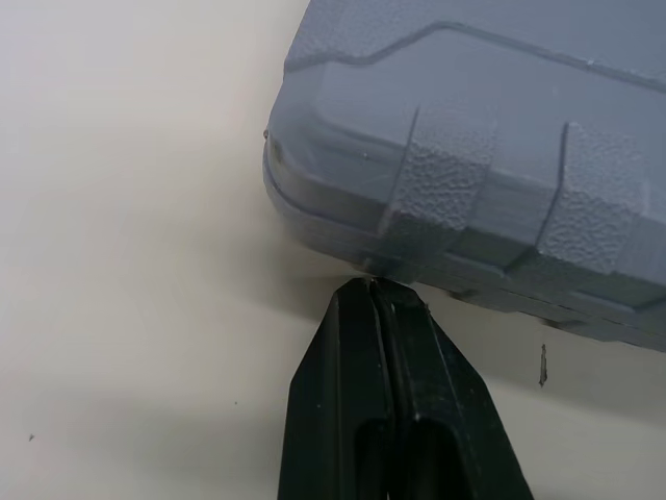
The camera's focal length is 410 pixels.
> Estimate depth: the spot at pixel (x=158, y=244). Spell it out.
ninety-nine millimetres
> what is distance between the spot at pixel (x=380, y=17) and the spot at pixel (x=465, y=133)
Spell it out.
twenty-five millimetres
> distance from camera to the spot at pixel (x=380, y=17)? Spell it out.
sixty-seven millimetres
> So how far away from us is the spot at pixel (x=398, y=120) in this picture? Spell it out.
sixty-one millimetres
